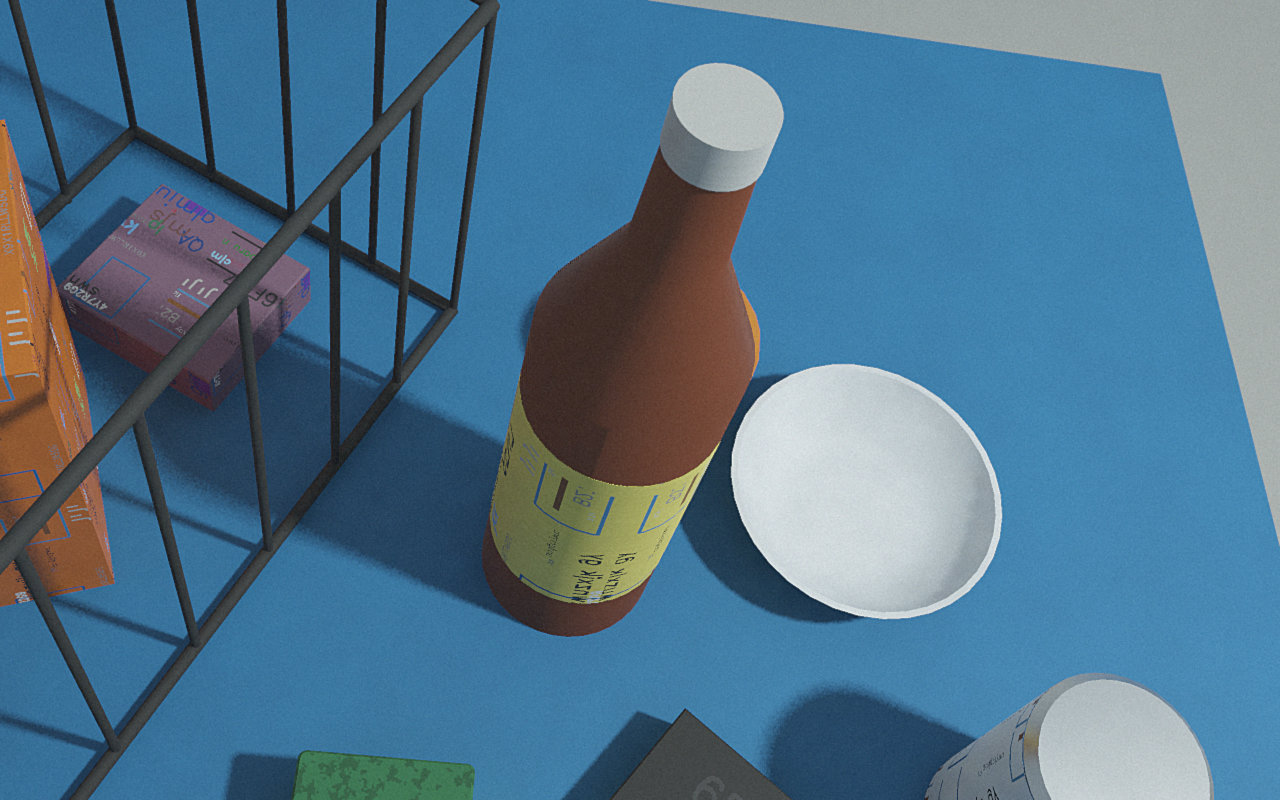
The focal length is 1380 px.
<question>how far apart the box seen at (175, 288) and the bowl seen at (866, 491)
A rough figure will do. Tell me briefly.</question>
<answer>About 33 cm, straight-line.</answer>
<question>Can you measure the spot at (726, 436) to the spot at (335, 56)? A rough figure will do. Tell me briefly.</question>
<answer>Somewhere around 30 cm.</answer>
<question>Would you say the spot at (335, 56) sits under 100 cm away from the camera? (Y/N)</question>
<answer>Y</answer>
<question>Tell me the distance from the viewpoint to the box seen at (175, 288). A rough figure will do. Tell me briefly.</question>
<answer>Looks like 62 cm.</answer>
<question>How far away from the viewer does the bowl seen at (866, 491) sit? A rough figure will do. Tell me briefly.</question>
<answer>Depth: 66 cm.</answer>
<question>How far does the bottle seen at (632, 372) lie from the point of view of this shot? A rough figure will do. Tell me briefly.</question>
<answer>Roughly 43 cm.</answer>
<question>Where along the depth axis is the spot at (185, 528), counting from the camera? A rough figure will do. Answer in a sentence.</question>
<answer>Its depth is about 59 cm.</answer>
